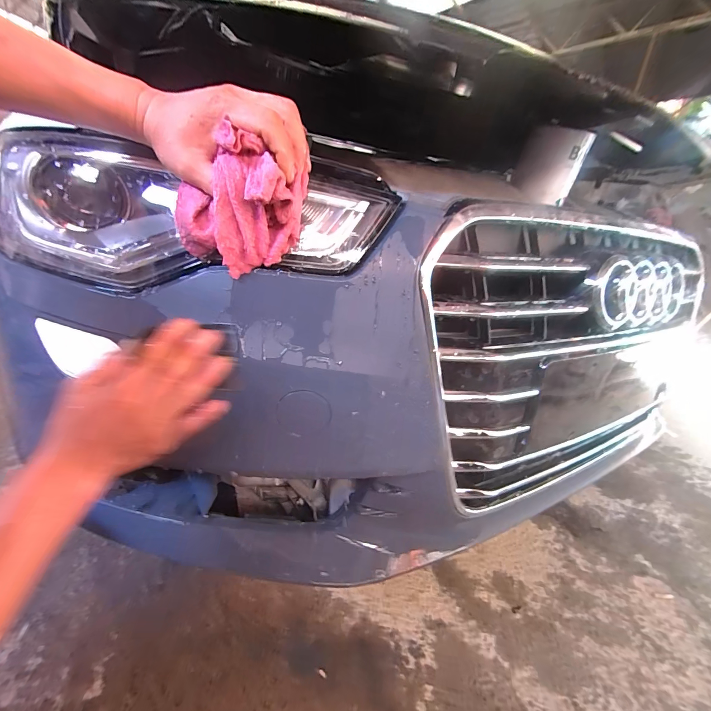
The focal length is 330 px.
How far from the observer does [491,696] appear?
0.536 meters

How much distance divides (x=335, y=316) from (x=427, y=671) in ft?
2.080

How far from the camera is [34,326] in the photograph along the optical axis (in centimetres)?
37.8

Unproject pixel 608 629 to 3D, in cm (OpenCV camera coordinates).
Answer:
(49.8, 54.0, 64.7)

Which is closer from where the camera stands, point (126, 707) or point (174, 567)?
point (126, 707)

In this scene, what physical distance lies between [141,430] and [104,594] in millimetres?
569

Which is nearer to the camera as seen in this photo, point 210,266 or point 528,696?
point 210,266

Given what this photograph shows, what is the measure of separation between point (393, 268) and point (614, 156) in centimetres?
85.9

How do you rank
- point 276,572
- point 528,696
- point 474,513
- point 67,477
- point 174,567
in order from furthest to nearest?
1. point 174,567
2. point 528,696
3. point 474,513
4. point 276,572
5. point 67,477

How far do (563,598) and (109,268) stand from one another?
0.992 metres

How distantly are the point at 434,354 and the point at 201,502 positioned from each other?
0.394m

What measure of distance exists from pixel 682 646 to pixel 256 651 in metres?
0.803

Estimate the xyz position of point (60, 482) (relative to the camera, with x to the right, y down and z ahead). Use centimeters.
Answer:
(-26.5, 11.4, 29.5)

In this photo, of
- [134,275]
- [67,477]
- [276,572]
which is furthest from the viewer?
[276,572]

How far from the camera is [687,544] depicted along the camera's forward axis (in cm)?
86.3

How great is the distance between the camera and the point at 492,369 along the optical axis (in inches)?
15.92

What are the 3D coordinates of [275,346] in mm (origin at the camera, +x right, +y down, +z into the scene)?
(-81, -9, 334)

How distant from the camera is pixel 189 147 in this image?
28.3 centimetres

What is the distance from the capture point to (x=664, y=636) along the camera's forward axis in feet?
2.112

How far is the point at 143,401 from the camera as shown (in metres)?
0.312

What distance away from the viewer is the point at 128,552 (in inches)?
27.90

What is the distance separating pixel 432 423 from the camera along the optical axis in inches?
15.44
